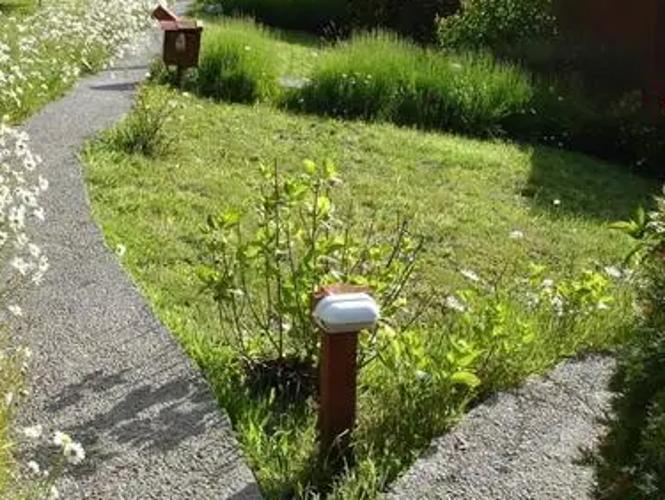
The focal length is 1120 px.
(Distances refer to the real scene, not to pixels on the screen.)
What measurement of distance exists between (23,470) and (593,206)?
26.8ft

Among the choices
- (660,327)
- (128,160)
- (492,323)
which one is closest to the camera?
(660,327)

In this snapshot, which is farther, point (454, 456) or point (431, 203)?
point (431, 203)

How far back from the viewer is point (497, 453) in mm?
5067

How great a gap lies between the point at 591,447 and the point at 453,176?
278 inches

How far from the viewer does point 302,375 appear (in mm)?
5669

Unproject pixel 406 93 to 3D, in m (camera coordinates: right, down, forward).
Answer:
(0.99, -2.09, 14.96)

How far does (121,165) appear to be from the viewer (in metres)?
10.2

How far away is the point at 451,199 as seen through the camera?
35.8ft

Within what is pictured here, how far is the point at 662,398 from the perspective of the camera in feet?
11.5

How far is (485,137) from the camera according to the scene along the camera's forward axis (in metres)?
14.8

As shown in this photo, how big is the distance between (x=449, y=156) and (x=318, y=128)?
5.41 ft

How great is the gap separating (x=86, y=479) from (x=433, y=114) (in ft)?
35.6

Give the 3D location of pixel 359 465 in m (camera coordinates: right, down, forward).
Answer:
(0.11, 0.90, 4.78)

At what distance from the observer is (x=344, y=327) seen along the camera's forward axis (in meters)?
4.56

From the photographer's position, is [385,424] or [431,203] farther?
[431,203]

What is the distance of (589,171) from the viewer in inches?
531

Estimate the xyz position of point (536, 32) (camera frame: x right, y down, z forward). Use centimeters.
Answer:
(333, -355, 1850)

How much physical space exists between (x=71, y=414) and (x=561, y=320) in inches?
115

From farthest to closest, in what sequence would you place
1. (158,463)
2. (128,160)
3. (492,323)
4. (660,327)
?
(128,160)
(492,323)
(158,463)
(660,327)

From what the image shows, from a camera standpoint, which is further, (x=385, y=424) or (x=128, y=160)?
(x=128, y=160)

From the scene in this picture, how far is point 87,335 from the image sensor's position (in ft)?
19.6

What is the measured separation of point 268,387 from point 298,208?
1.09 m
